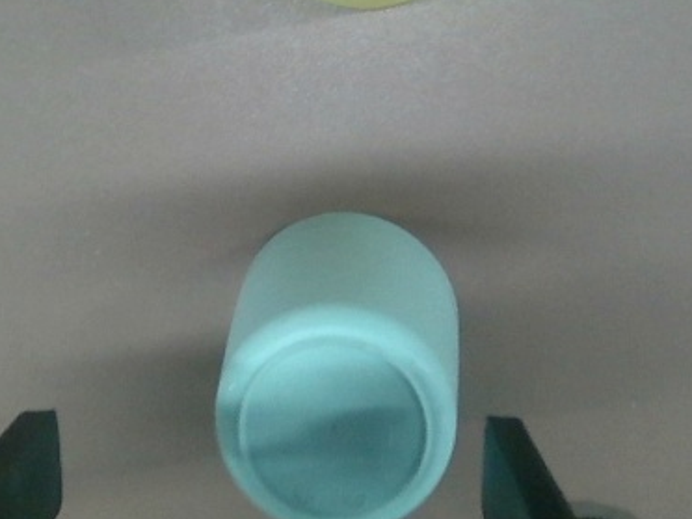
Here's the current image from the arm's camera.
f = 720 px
Q1. The mint green plastic cup near (335, 410) is the target. How far do I shift sideways and vertically to align? Tell me briefly.
A1. Roughly 13 mm right and 6 mm up.

Q2. What depth would a depth sensor at the camera report for the mint green plastic cup near (335, 410)? Answer in a sentence.
A2. The camera is 163 mm from the mint green plastic cup near (335, 410).

